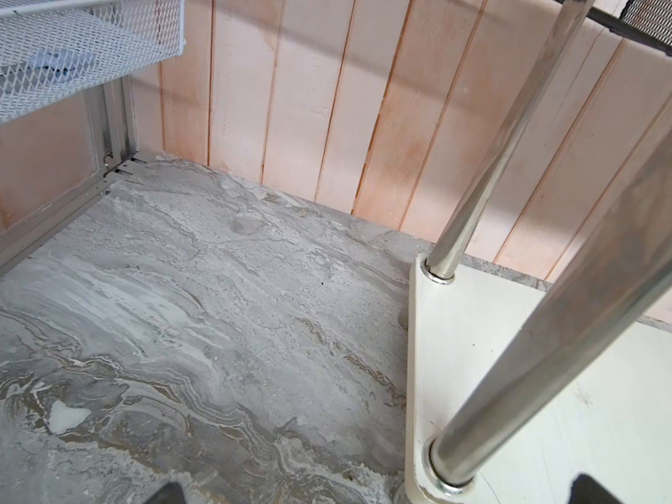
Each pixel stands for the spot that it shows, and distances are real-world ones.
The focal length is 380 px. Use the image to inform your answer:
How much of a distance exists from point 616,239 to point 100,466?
27.5cm

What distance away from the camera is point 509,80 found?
0.388 meters

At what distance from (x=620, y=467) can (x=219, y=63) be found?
486mm

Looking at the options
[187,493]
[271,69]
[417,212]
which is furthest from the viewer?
[417,212]

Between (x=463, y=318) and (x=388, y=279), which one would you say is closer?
(x=463, y=318)

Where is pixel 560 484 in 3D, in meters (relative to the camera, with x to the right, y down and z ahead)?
(0.129, 0.125, 0.198)

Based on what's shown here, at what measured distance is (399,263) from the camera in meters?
0.426

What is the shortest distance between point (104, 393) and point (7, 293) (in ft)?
0.364

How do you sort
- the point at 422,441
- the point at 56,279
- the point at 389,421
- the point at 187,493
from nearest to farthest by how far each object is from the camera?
the point at 422,441 < the point at 187,493 < the point at 389,421 < the point at 56,279

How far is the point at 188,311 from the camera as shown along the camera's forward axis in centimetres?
31.9

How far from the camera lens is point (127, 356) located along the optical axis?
28.1 cm

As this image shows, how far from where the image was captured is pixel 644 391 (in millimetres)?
265

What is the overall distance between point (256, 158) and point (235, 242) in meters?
0.132

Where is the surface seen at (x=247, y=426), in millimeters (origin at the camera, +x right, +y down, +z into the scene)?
(-58, 110, 259)

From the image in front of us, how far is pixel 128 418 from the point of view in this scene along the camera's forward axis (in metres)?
0.249

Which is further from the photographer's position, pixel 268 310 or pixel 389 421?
pixel 268 310

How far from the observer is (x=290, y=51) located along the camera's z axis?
0.418 m

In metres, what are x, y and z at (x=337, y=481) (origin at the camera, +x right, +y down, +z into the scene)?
(0.002, 0.139, 0.241)

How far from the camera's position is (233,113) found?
46.1 cm

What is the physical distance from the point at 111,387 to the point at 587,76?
19.04 inches

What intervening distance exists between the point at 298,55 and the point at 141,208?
0.704 ft

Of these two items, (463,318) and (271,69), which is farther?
(271,69)

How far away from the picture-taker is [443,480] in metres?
0.187
